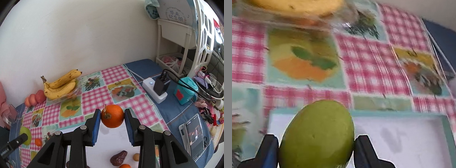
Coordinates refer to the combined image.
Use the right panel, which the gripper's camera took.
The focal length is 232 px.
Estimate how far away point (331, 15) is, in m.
0.339
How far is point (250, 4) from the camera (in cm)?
30.1
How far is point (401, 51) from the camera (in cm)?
44.3
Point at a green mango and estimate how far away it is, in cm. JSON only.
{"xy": [316, 148], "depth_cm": 10.6}
